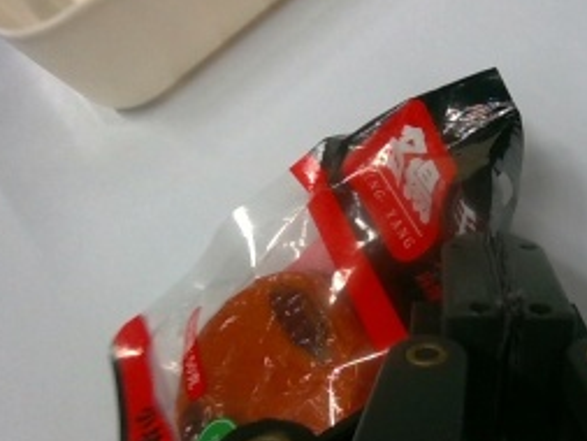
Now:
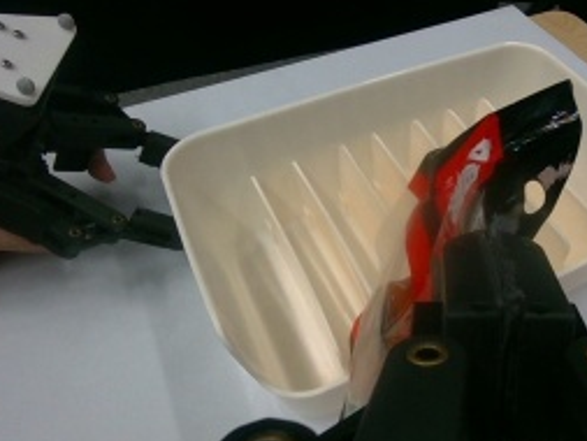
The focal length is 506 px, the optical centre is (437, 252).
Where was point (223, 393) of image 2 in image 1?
[39, 129]
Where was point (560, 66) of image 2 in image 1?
out of view
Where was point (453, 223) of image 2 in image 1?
moved
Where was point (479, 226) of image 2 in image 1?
moved
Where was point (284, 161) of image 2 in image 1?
out of view
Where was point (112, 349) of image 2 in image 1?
out of view
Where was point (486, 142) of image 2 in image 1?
moved
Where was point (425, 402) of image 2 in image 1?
on the gripper
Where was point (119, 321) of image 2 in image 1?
out of view
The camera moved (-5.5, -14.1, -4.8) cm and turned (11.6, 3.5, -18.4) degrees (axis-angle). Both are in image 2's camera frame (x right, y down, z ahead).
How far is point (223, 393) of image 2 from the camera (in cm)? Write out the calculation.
In image 1: (39, 129)
Lens distortion: small
Without the rotation = (39, 129) rotated by (-11.6, -3.5, 18.4) degrees = (54, 107)
Shift in y = 107 - 393 = -286 px
Pixels from centre = 107 - 252 = -145 px
Depth = (focal length * move down - pixels from centre * move ahead) / shift = (506 * (-14.1) - (-145) * (-4.8)) / (-286) = (-7134.6 - 696) / (-286) = -7830.6 / (-286) = 27.4 cm
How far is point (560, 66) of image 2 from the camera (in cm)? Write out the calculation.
In image 1: out of view, so can't triangulate
Estimated depth ~ 30.8 cm
